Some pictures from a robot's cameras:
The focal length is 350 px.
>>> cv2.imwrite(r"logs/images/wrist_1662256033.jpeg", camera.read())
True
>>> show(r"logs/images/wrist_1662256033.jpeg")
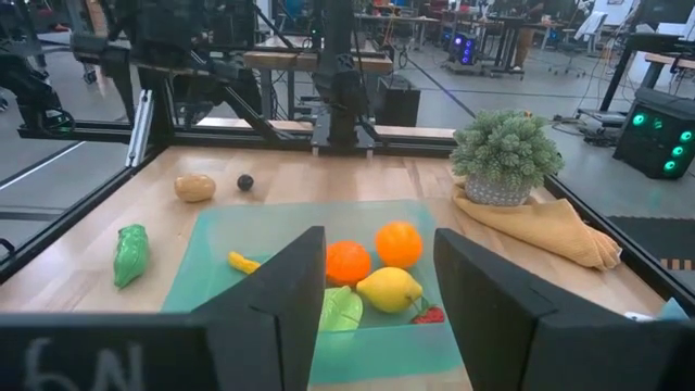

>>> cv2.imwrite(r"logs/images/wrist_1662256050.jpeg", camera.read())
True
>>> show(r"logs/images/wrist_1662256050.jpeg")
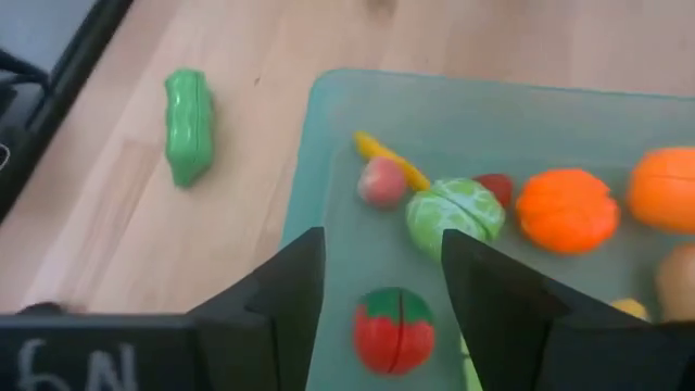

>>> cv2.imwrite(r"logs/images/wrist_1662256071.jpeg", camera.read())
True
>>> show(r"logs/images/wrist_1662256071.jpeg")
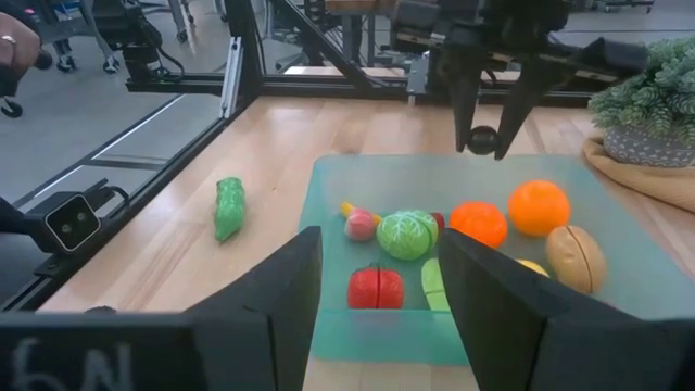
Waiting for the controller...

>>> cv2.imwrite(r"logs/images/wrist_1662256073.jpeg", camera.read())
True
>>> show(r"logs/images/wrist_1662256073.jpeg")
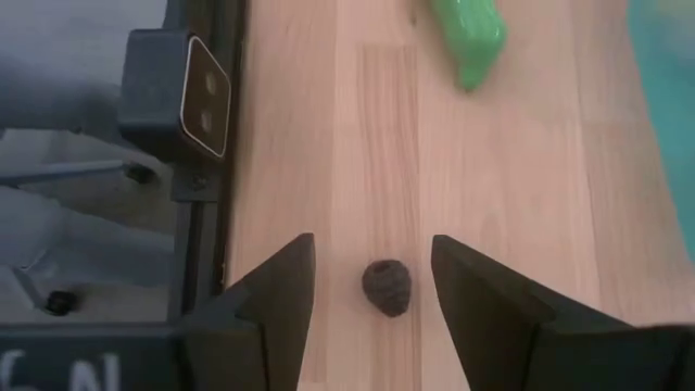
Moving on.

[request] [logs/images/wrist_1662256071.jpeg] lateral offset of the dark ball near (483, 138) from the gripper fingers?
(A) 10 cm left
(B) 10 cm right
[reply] (B) 10 cm right
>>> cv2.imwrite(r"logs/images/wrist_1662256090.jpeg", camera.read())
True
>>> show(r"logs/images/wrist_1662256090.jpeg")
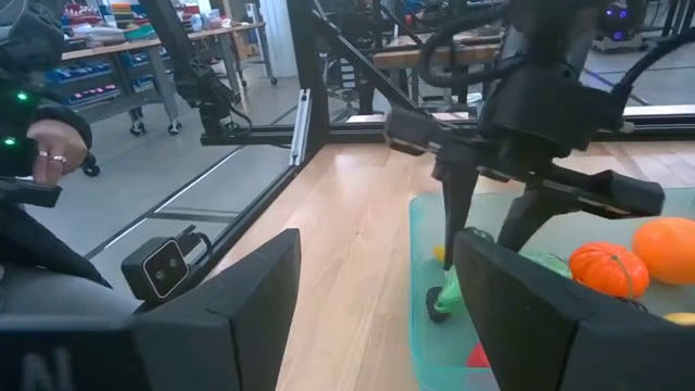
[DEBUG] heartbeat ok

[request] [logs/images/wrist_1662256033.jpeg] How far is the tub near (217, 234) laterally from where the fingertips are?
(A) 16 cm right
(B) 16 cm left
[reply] (B) 16 cm left
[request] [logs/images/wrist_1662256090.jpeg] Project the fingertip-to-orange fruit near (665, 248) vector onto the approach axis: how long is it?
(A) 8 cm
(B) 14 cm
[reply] (B) 14 cm
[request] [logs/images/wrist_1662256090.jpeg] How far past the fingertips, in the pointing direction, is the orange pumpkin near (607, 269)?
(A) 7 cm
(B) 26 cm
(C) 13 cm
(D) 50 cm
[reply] (C) 13 cm
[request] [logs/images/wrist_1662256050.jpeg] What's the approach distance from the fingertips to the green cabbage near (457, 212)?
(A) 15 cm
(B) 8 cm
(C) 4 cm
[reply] (B) 8 cm
